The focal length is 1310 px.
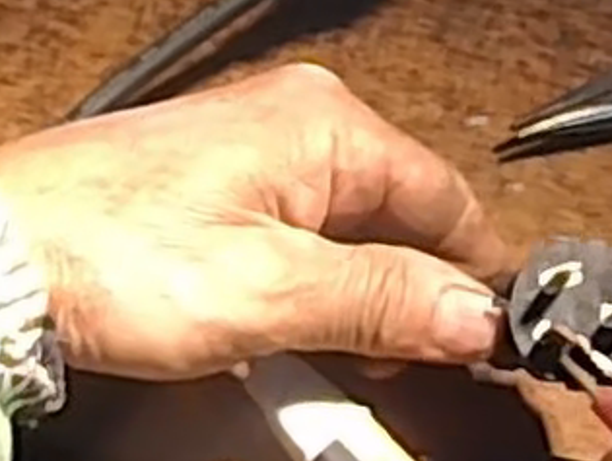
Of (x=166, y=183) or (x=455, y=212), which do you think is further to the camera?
(x=455, y=212)

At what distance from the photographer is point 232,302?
0.907 feet

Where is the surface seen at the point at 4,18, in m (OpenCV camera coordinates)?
(-0.093, -0.066, 0.408)

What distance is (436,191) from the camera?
30.6 centimetres

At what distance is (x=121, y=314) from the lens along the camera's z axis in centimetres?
27.3

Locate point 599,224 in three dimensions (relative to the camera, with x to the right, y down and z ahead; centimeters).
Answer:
(8.6, -0.2, 38.2)

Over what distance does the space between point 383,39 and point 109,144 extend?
0.491 feet

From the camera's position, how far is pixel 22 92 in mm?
394

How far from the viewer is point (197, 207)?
0.914 feet

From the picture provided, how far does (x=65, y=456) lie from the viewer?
0.351 m

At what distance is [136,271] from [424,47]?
17.0cm

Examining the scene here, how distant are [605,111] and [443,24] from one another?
0.208 feet

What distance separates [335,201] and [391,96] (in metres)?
0.109

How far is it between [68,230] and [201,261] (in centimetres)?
2.8

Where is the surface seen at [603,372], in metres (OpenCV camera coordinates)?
(0.064, 0.031, 0.283)

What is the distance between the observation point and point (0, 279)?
0.266 metres

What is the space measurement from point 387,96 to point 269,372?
4.42 inches

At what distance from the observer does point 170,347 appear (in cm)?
27.6

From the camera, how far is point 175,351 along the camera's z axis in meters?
0.276
